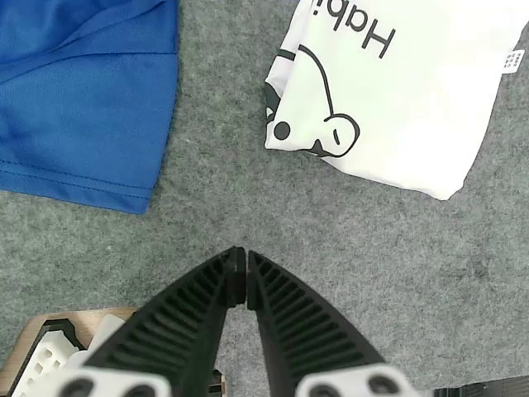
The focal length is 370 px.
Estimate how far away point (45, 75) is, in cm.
21.2
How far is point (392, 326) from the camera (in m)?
0.30
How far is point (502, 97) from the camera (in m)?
0.28
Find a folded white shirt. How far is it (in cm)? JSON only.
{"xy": [405, 91], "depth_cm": 23.3}
